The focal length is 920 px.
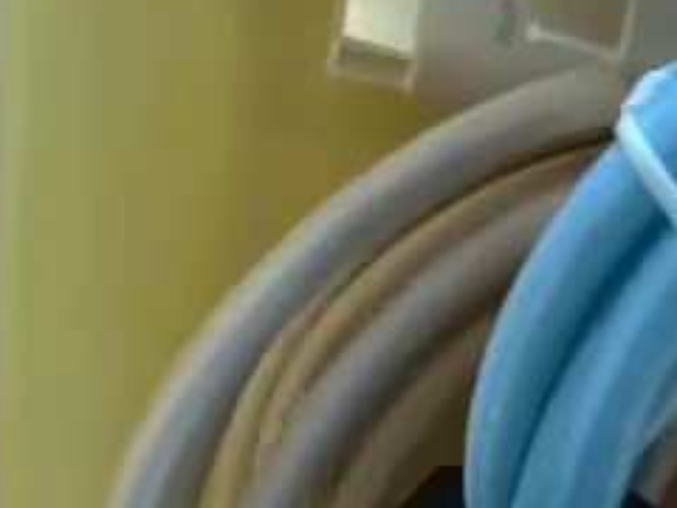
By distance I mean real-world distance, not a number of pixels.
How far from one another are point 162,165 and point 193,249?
1.4 cm

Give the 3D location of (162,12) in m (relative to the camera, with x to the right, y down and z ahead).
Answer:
(-0.026, -0.036, 0.143)

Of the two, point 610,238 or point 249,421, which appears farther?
point 249,421

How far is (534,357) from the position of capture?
7.5cm

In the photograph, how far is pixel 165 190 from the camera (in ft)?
0.475

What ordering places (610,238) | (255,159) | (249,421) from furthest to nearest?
(255,159) > (249,421) > (610,238)

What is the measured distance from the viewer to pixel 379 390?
95 mm

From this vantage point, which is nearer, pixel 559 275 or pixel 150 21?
pixel 559 275

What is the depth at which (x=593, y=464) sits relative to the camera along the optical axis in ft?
0.244

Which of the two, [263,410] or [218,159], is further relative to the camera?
[218,159]

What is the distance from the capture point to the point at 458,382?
0.098 metres

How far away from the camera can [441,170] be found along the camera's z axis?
0.095 metres

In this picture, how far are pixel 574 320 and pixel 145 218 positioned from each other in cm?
8.7

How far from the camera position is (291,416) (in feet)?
0.311

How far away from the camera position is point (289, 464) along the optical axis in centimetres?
9.3

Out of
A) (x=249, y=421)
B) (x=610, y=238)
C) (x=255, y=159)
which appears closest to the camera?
(x=610, y=238)

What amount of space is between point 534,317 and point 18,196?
0.098m

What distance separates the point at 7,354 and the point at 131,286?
2.3cm

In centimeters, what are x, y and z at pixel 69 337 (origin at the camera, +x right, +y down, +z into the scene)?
(-4.2, 1.3, 14.7)

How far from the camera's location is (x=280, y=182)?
0.469 feet

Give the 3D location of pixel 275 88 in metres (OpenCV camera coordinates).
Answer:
(-0.009, -0.025, 0.142)

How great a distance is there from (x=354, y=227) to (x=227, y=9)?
0.199ft

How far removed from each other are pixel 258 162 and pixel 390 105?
0.022m
